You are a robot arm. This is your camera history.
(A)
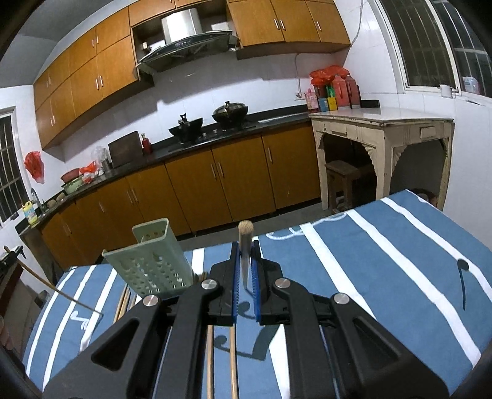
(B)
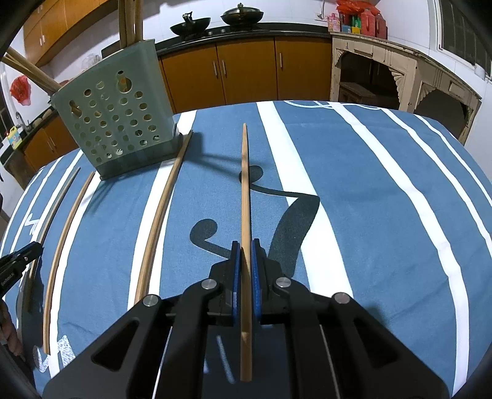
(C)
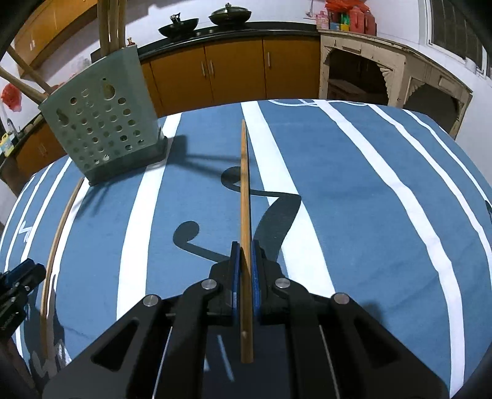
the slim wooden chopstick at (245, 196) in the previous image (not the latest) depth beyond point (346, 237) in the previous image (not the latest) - 0.1 feet
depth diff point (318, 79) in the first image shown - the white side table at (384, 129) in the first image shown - 3.2 feet
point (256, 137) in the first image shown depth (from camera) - 4.4 feet
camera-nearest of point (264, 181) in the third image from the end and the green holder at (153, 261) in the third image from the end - The green holder at (153, 261) in the third image from the end
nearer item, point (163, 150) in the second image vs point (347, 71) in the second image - Point (163, 150) in the second image
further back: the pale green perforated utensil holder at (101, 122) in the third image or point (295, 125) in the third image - Point (295, 125) in the third image
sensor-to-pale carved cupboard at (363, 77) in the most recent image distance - 3.4 feet
